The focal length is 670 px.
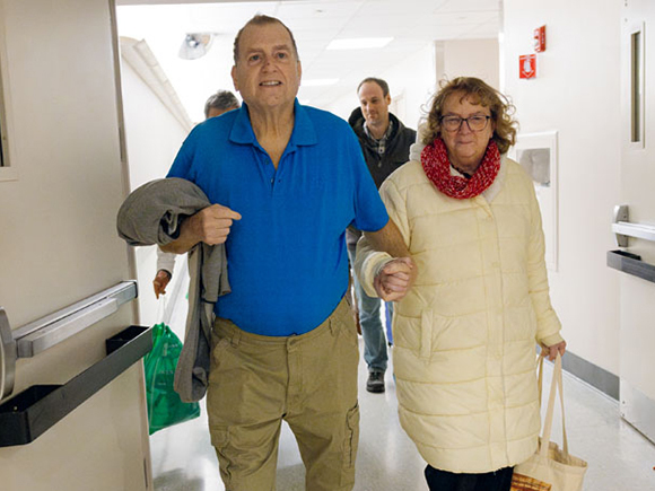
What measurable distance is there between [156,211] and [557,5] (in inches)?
128

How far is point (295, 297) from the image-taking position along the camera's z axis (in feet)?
5.65

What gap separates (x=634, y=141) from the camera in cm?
308

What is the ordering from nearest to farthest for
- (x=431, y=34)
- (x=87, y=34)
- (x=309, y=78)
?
1. (x=87, y=34)
2. (x=431, y=34)
3. (x=309, y=78)

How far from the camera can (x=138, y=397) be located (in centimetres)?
221

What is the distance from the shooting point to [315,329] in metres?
1.77

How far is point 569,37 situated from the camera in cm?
378

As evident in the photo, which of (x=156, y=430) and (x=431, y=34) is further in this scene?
(x=431, y=34)

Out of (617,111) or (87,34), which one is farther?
(617,111)

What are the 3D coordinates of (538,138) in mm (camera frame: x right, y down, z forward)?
(1336, -680, 4217)

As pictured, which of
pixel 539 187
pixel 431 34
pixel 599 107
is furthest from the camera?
pixel 431 34

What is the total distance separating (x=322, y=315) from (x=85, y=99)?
83 centimetres

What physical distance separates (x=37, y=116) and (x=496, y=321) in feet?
4.24

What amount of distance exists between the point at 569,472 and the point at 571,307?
88.7 inches

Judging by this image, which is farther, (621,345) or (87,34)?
(621,345)

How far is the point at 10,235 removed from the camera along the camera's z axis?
1.35 meters

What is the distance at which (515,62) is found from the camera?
4.42m

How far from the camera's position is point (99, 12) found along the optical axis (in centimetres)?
193

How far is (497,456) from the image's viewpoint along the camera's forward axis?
1.93m

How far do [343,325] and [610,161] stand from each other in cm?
224

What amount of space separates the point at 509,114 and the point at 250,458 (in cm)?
126

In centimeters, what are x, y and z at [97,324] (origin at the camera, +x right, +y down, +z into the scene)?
(-61, 21, 181)

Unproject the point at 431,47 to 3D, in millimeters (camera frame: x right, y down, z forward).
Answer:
(1455, -2749, 9310)
